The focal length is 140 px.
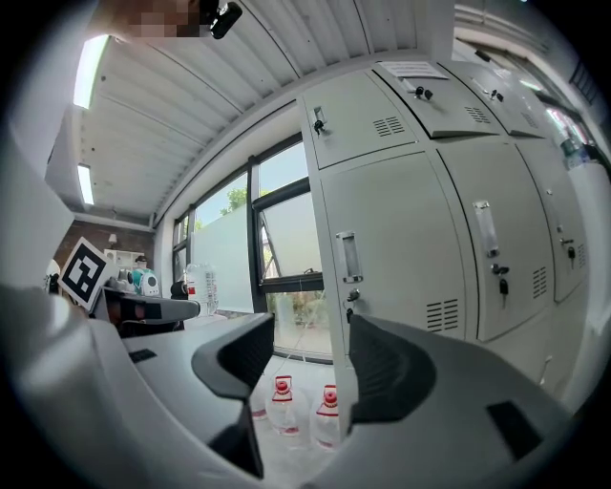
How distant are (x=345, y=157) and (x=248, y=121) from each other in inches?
59.93

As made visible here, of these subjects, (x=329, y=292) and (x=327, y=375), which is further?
(x=327, y=375)

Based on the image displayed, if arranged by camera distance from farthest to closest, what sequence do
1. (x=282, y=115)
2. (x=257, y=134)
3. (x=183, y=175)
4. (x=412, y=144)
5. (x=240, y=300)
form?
1. (x=183, y=175)
2. (x=240, y=300)
3. (x=257, y=134)
4. (x=282, y=115)
5. (x=412, y=144)

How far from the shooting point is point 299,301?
47.04 inches

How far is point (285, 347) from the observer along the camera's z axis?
122.6 cm

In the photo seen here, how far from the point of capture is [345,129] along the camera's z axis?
32.7 centimetres

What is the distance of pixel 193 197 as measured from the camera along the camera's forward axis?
2022mm

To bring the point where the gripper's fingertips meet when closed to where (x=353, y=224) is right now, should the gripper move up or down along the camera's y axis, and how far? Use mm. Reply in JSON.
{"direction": "up", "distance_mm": 95}

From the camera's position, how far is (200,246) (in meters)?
2.01

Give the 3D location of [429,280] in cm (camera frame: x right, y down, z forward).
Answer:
(22.5, 6.6, 21.9)

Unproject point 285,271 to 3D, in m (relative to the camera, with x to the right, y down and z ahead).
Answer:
(-0.208, 0.253, 1.332)

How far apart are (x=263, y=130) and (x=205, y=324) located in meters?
1.83

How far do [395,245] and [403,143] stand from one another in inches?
9.62

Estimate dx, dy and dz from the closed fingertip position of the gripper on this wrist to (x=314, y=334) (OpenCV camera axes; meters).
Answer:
(0.062, 0.715, 1.009)

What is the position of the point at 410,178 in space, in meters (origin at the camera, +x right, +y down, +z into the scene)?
(0.214, -0.140, 0.251)

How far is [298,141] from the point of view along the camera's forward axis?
1346mm

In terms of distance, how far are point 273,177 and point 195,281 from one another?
126.0cm

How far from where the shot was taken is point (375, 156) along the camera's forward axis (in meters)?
0.29

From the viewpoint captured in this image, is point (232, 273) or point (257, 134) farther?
point (232, 273)

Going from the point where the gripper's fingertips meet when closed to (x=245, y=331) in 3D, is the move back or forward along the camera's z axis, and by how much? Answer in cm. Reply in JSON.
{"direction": "back", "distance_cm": 4.2}

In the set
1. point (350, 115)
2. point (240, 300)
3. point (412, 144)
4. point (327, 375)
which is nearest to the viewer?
point (412, 144)

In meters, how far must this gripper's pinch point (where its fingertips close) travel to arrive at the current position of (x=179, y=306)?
0.17

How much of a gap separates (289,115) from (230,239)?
151.0 cm

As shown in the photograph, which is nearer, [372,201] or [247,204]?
[372,201]

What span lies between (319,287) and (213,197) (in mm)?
2118

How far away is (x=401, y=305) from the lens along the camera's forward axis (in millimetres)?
235

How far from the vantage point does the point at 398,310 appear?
0.24m
